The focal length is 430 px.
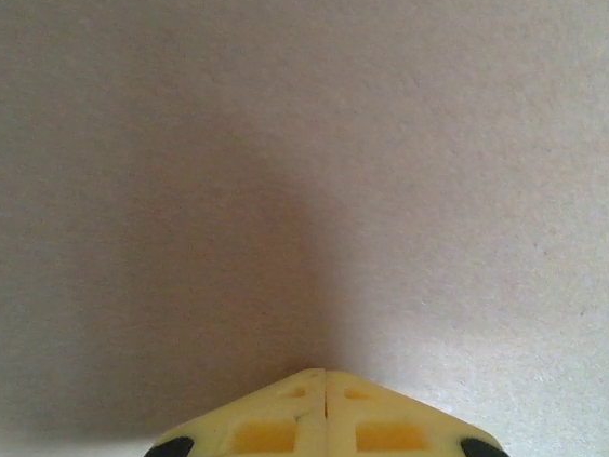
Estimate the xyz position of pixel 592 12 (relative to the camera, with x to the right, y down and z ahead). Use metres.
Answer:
(0.066, -0.050, 0.096)

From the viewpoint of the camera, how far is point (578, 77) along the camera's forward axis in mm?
99

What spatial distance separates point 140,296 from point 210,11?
0.059 m

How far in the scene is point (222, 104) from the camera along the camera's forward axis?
3.40 inches

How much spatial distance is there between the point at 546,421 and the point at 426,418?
0.069 meters

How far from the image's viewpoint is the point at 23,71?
80mm

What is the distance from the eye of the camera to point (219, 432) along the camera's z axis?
0.216 ft

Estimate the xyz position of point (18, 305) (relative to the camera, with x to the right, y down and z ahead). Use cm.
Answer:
(-5.7, 1.5, 8.6)

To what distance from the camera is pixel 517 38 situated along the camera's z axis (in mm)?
94

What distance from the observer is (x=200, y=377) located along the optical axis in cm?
9.5

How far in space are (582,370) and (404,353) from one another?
5.4 cm

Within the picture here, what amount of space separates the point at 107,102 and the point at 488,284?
0.307 feet

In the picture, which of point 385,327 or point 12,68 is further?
point 385,327

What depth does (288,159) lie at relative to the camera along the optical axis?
0.090m

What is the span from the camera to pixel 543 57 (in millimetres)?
96

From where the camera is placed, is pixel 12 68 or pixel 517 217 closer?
pixel 12 68

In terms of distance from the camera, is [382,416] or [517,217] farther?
[517,217]

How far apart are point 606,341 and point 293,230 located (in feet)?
0.304

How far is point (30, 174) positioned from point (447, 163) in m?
0.086

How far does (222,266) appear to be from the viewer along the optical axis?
9.2 cm

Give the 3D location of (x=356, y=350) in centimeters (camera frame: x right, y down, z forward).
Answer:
(1.2, 2.9, 10.1)
